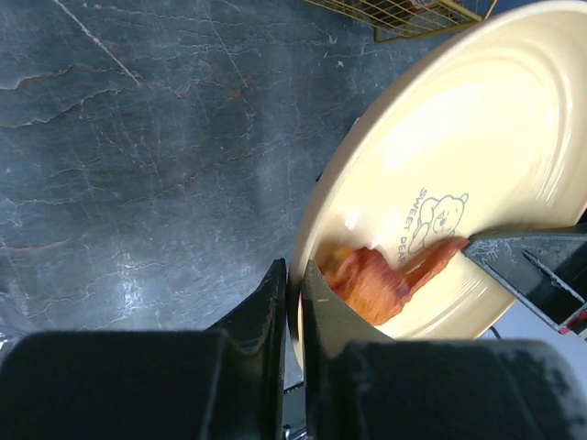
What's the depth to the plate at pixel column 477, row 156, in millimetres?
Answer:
The depth is 176 mm.
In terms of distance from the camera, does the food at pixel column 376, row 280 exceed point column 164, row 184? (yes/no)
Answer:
no
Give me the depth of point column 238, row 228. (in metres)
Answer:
The camera is 0.320 m from point column 238, row 228.
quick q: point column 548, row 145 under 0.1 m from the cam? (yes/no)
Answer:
no
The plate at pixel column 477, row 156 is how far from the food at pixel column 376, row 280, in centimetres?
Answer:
8.3 cm or so.
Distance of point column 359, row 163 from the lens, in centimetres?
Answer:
13.8 cm.
